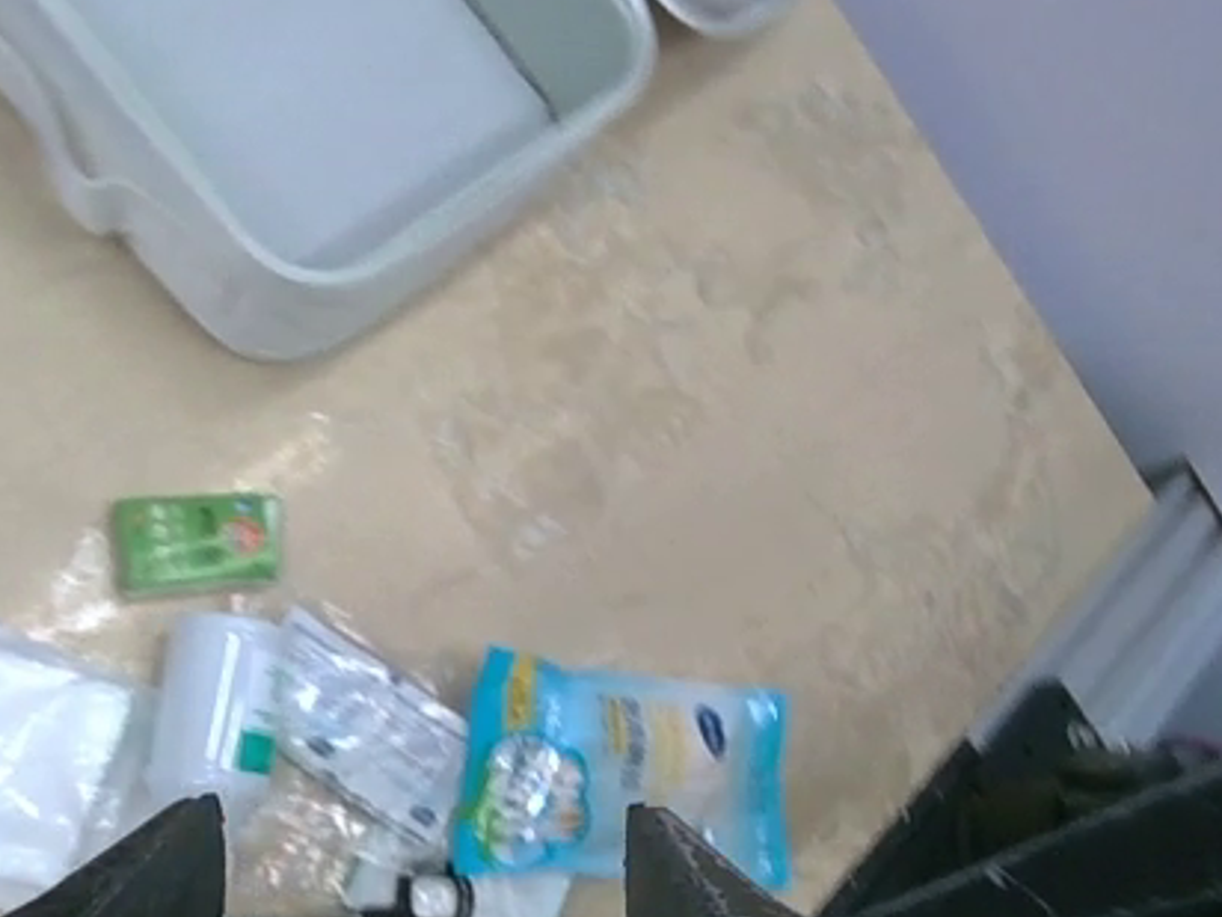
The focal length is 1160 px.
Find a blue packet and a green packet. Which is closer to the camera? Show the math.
Blue packet: at (630, 767), depth ≈ 50.5 cm
Green packet: at (197, 538), depth ≈ 44.3 cm
Depths: 44.3 < 50.5
Closer to the camera: green packet
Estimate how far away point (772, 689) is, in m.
0.563
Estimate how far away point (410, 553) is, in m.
0.496
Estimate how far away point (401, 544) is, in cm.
49.5
